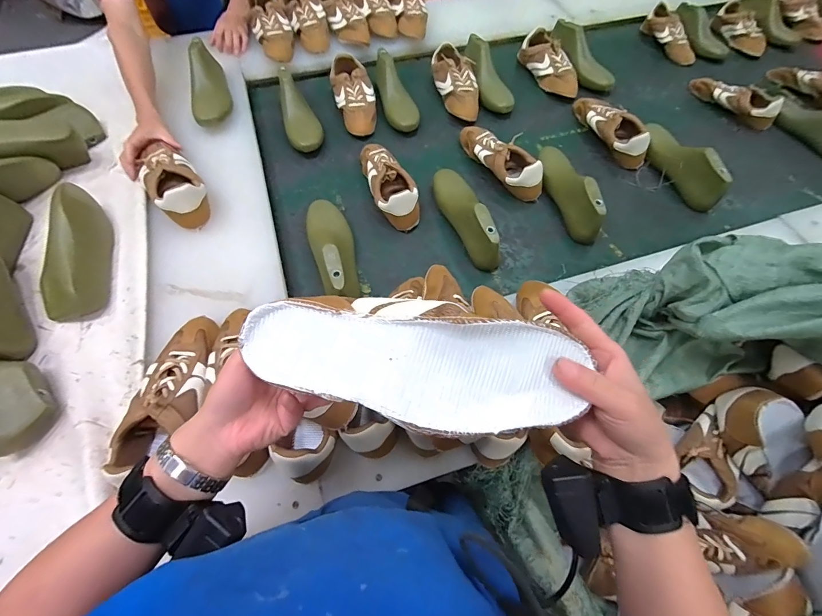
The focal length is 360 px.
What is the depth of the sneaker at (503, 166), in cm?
82.5
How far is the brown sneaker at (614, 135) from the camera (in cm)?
89.2
